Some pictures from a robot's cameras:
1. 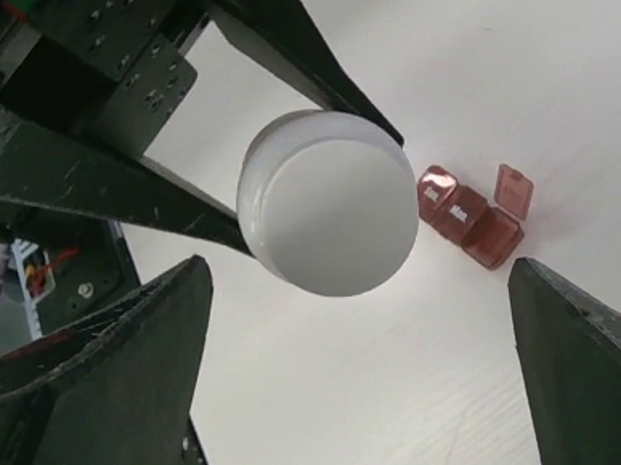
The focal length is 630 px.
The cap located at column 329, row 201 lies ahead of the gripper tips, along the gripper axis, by 0.012 m.
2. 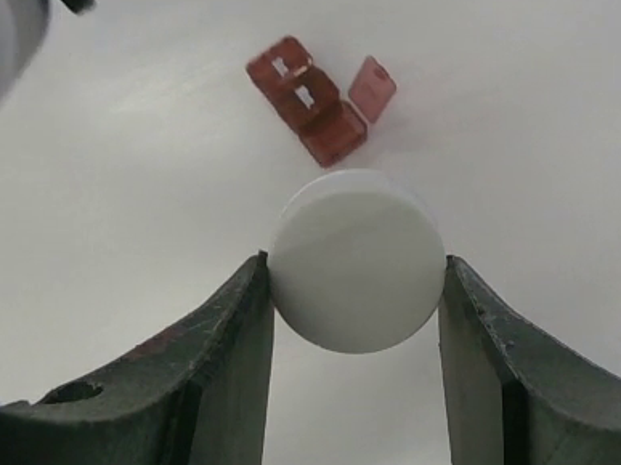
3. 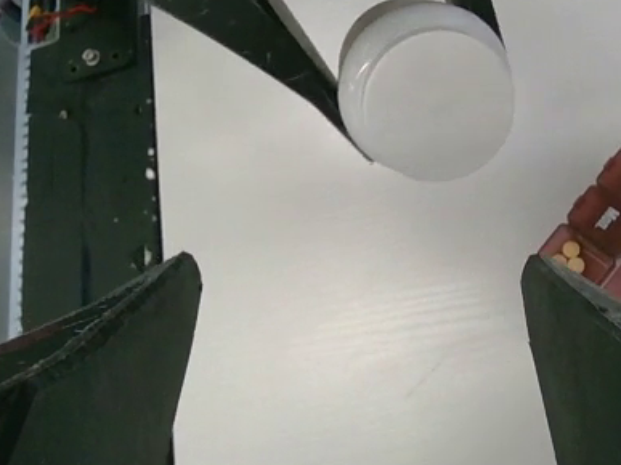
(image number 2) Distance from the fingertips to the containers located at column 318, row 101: 0.263 m.
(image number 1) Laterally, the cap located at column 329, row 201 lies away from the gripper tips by 0.007 m to the left.
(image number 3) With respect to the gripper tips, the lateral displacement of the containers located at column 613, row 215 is 0.141 m to the right.
